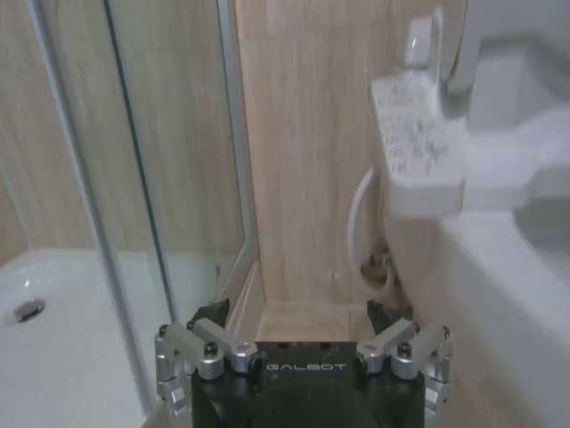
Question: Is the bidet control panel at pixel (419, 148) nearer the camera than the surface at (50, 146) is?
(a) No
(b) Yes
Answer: (b) Yes

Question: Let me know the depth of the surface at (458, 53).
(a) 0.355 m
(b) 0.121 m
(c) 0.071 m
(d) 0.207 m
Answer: (a) 0.355 m

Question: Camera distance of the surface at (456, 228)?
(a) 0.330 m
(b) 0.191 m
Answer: (a) 0.330 m

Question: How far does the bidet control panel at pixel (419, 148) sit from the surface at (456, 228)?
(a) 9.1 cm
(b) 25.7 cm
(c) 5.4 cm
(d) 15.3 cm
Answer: (a) 9.1 cm

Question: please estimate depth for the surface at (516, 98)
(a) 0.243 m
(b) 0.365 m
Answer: (b) 0.365 m

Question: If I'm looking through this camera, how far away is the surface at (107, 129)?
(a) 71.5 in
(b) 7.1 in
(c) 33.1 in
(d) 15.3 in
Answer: (d) 15.3 in

